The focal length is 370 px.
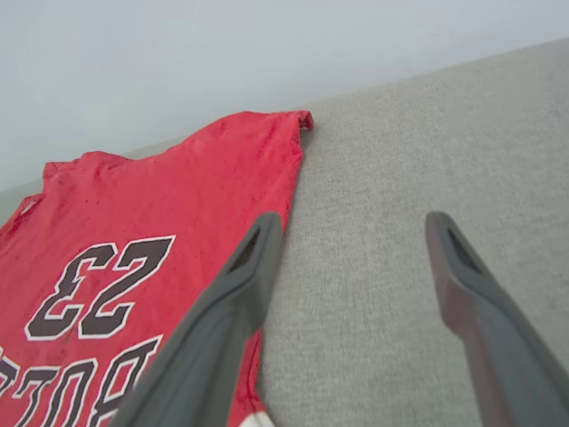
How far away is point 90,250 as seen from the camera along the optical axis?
331 millimetres

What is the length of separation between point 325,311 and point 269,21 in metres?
0.446

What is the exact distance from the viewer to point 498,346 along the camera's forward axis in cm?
6.3

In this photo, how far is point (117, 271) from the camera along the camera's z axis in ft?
0.978

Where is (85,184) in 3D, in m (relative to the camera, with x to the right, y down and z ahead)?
(-0.209, -0.031, 0.429)

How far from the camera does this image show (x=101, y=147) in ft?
2.328

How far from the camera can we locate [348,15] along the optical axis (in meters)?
0.491

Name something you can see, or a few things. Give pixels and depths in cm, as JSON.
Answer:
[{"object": "grey cushion", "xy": [547, 160], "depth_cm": 22.1}]

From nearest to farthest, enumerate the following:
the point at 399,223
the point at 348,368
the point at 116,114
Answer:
the point at 348,368, the point at 399,223, the point at 116,114

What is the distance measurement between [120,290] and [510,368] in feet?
0.893

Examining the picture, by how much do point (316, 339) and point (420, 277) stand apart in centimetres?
6.6

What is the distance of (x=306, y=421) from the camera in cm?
17.6

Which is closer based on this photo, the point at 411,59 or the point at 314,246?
the point at 314,246

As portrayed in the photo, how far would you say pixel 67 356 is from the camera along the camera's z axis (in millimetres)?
258

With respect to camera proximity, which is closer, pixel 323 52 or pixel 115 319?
pixel 115 319

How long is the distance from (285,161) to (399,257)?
137 millimetres

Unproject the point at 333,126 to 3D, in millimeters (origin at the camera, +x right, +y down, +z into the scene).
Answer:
(46, -82, 342)

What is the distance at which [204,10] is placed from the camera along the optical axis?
51.6 centimetres
